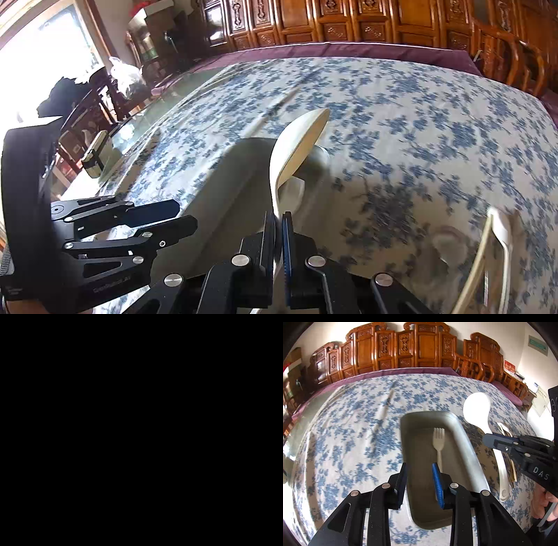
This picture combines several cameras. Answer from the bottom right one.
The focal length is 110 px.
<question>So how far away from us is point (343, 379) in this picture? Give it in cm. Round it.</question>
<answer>88 centimeters.</answer>
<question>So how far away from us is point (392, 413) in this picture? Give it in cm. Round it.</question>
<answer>29 centimeters.</answer>
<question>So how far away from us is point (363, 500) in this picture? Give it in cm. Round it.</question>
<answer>6 centimeters.</answer>
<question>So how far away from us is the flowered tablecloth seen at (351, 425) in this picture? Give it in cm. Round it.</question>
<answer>26 centimeters.</answer>
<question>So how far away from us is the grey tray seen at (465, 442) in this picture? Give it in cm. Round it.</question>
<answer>19 centimeters.</answer>
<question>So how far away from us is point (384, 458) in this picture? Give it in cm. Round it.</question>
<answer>21 centimeters.</answer>
